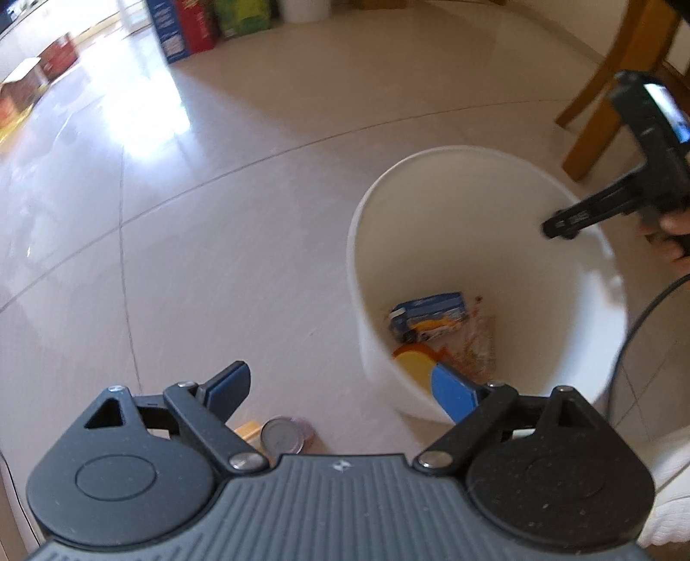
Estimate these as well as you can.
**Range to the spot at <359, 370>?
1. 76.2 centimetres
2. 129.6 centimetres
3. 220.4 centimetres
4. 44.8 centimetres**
4. 44.8 centimetres

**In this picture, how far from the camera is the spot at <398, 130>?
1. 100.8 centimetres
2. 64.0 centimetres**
2. 64.0 centimetres

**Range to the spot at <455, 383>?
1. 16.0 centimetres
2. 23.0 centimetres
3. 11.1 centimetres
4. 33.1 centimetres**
3. 11.1 centimetres

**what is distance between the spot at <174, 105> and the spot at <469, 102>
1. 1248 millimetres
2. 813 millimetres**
2. 813 millimetres

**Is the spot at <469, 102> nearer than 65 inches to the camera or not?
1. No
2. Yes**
2. Yes

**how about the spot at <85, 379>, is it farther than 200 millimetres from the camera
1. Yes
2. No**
1. Yes

